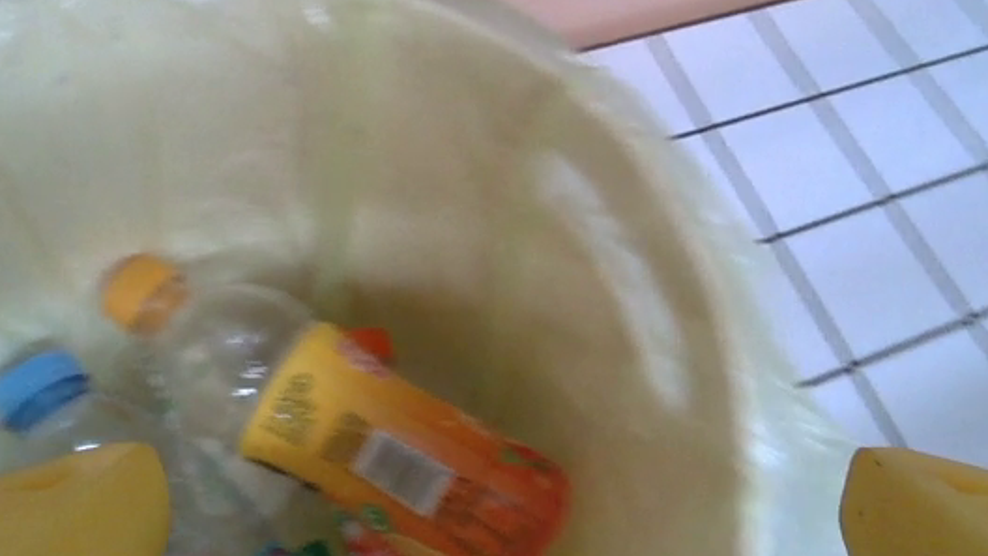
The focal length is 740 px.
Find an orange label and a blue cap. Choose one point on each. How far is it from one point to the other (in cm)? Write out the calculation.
Orange label: at (463, 498), depth ≈ 27.6 cm
Blue cap: at (34, 386), depth ≈ 27.7 cm
Difference across the image ≈ 16.7 cm
Depth difference = 27.7 - 27.6 = 0.1 cm
Distance = √(difference across the image² + depth difference²) = √(16.7² + 0.1²) = 16.7 cm
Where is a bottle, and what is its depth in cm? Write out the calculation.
Location: (266, 384)
Edges: (102, 287), (546, 548)
Size in pixels = √((546 - 102)² + (548 - 287)²) = 515 px
Actual size ≈ 20.3 cm
Depth = focal length · actual size / size in pixels = 740 · 20.3 / 515 = 29.2 cm
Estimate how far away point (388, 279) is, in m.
0.34
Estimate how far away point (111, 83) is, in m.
0.24
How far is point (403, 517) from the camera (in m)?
0.28
